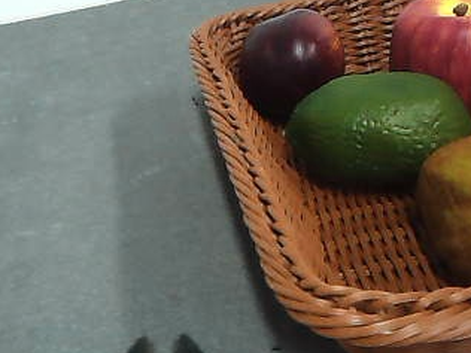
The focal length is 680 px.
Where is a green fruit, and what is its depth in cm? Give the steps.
Position in the image: (367, 130)
Opposite edges: (379, 73), (379, 185)
Size in the image = 185 - 73 = 112 px
True size: about 5.4 cm
Depth = focal length * true size / size in the image = 680 * 5.4 / 112 = 32.8 cm
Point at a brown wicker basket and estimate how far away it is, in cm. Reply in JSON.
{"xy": [343, 261], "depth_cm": 29.8}
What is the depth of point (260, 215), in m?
0.252
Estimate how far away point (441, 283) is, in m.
0.276
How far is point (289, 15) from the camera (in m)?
0.396
